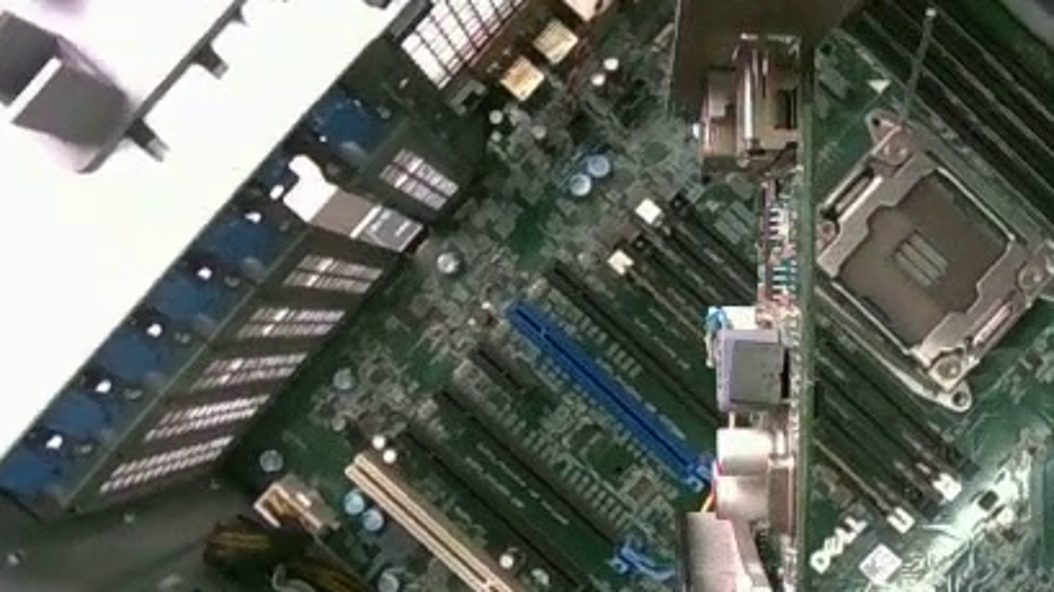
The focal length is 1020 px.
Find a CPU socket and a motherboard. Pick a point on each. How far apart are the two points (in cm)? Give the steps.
CPU socket: pixel (918, 250), depth: about 38.1 cm
Motherboard: pixel (1032, 392), depth: about 38.5 cm
Offset across the image: about 6.9 cm
Depth offset = 38.5 - 38.1 = 0.4 cm
Total distance = sqrt(offset across the image^2 + depth offset^2) = sqrt(6.9^2 + 0.4^2) = 6.9 cm
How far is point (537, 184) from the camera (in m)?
0.380
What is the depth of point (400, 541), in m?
0.378
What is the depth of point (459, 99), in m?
0.353
